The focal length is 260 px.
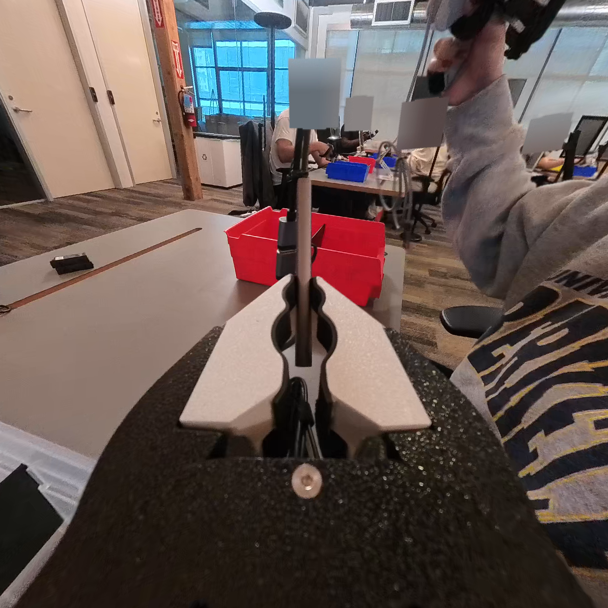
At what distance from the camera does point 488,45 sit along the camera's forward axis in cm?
31.4

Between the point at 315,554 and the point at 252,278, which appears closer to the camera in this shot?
the point at 315,554

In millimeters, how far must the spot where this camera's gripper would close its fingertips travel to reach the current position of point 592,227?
346

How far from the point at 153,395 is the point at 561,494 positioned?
266 millimetres

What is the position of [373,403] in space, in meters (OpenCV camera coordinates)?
(0.019, 0.027, 0.069)

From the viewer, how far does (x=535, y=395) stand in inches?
9.09

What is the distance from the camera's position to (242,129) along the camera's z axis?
2.021 meters

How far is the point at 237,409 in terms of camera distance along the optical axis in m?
0.067

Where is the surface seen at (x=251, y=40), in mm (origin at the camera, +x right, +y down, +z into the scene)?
(-957, -4808, 4657)

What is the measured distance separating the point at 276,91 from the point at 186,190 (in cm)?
283.3

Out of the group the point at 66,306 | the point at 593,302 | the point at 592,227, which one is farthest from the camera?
the point at 66,306

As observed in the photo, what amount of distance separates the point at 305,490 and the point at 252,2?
582.8cm

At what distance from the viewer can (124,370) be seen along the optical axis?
0.318 meters

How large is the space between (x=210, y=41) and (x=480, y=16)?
257.29 inches

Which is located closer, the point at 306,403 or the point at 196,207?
the point at 306,403

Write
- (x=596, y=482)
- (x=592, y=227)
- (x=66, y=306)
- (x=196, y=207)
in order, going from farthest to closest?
1. (x=196, y=207)
2. (x=66, y=306)
3. (x=592, y=227)
4. (x=596, y=482)

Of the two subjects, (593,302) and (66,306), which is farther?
(66,306)

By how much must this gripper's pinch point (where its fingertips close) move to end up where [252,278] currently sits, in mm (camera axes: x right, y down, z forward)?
(-103, -36, 356)

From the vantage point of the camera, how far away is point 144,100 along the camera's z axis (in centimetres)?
394.8

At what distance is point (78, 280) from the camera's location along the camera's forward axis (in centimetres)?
47.9

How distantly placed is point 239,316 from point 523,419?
27.9cm

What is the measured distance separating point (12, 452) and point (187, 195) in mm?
4070

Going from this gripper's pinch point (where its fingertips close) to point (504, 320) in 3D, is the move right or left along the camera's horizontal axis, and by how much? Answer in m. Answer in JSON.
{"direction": "right", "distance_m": 0.261}

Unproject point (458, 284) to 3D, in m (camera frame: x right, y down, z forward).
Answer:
(1.287, -0.165, 2.122)

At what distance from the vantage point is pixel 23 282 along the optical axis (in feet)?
1.506

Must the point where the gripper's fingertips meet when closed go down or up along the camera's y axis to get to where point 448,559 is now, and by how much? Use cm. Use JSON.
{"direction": "down", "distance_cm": 5.6}

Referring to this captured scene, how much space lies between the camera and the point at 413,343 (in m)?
1.464
